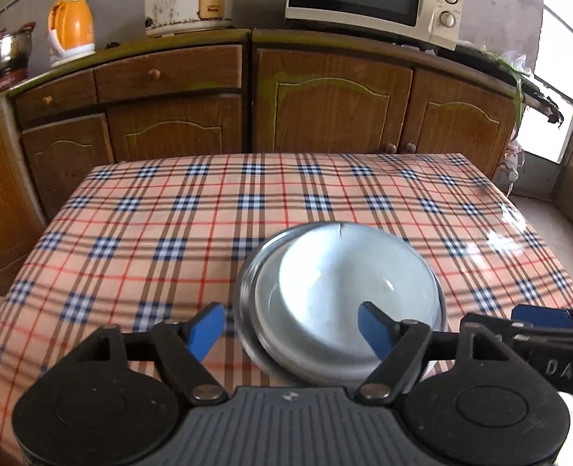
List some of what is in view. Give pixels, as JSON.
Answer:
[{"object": "white bowl", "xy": [355, 283]}, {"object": "steel plate", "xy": [245, 287]}]

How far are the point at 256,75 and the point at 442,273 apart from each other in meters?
0.550

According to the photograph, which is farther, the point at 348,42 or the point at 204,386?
the point at 348,42

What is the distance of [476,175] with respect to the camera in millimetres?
567

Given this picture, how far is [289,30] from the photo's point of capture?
1.672 ft

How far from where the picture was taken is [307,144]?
2.249 ft

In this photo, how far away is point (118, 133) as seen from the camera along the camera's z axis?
63.4 cm

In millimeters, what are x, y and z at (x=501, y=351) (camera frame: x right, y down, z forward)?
(65, 35, 62)

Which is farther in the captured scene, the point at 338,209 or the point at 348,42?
the point at 348,42

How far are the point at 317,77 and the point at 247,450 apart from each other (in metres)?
0.671

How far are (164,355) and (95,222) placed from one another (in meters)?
0.393

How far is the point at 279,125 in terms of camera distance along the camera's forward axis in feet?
2.139

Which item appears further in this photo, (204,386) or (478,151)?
(478,151)

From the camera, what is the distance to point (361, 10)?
20.70 inches

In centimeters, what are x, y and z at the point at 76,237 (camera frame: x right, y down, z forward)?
(-30.9, 0.5, 33.6)

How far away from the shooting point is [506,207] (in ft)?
1.515

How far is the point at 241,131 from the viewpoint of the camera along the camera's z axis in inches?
26.33

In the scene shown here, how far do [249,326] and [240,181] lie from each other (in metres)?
0.290
